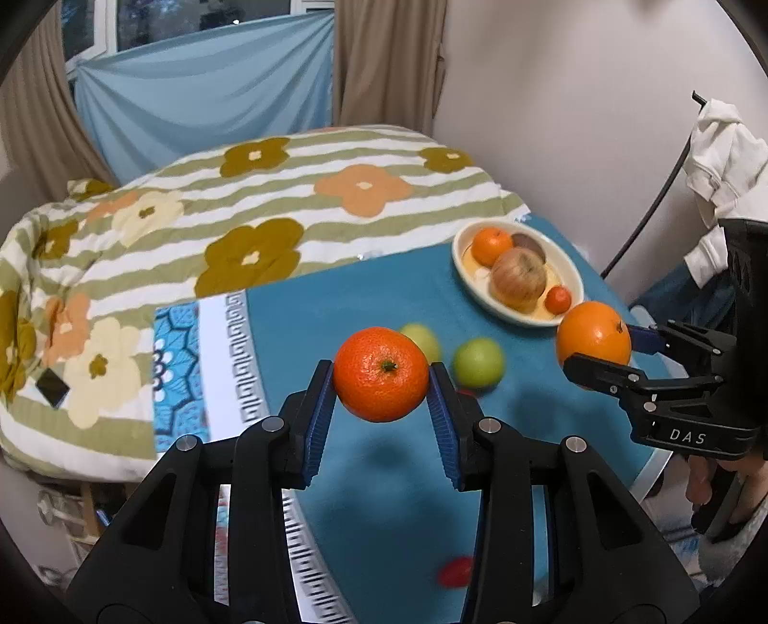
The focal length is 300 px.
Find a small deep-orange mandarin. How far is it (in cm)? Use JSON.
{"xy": [381, 375], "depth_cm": 10.1}
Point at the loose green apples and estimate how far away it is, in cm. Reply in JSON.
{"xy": [478, 362], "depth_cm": 25.5}
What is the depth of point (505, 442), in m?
0.067
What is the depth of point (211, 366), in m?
0.268
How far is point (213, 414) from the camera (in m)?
0.236
